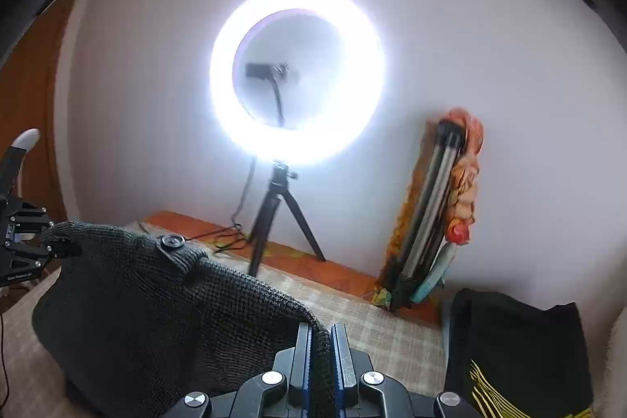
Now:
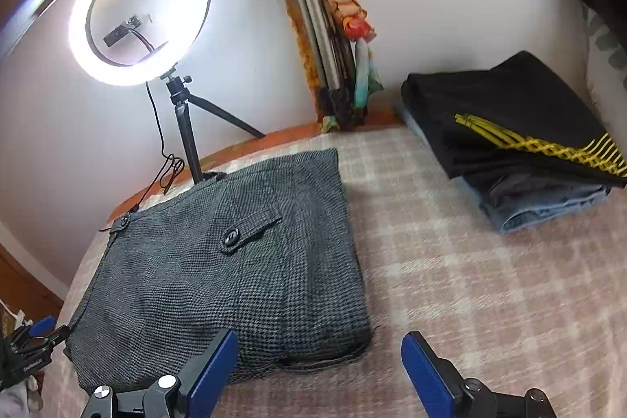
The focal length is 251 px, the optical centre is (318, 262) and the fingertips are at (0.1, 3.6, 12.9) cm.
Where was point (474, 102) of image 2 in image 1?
[500, 350]
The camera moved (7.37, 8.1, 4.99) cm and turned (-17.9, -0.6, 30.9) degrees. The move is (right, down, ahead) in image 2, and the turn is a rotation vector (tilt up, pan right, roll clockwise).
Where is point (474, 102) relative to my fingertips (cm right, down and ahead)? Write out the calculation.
Match in image 1: (500, 350)
Lens distortion: too large to triangulate
Depth by eye: about 17.0 cm
Right of the camera: about 15.2 cm
Down from the camera: about -15.5 cm
Offset = (right, down, depth) - fingertips = (15.2, -15.5, 17.0) - (0.1, 3.6, 12.9) = (15.1, -19.1, 4.1) cm
Between the fingers? no
